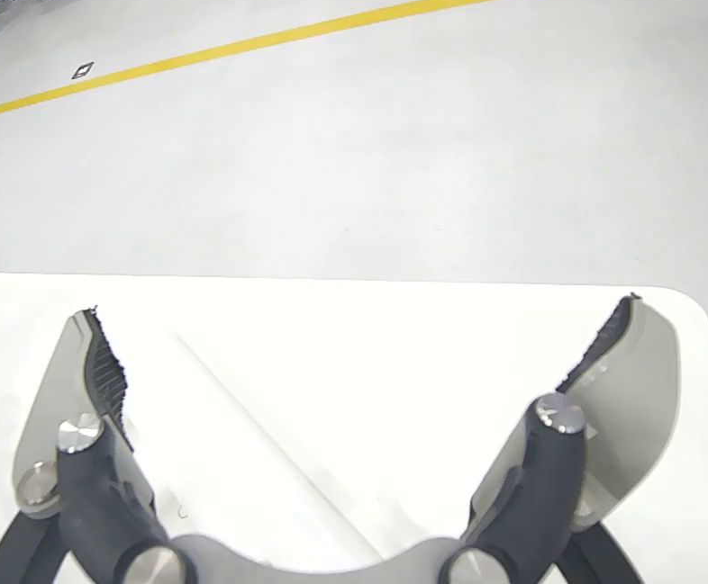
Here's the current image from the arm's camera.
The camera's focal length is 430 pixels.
Query: Is pixel (564, 540) more in the foreground than pixel (501, 2)? Return a boolean.
Result: true
Query: Taking depth into account, what's the distance between pixel (564, 540) and pixel (501, 2)?
Result: Pixel (564, 540) and pixel (501, 2) are 1.99 m apart.
Query: Estimate the camera's range to pixel (116, 125).
Result: In camera coordinates, pixel (116, 125) has a depth of 1.87 m.
Query: Which of the two, pixel (77, 547) or pixel (507, 63), is further from the camera?
Result: Given pixel (77, 547) and pixel (507, 63), the farther one from the lens is pixel (507, 63).
Query: Tell me the distance from the camera to pixel (38, 444).
Result: The depth at pixel (38, 444) is 0.08 m.
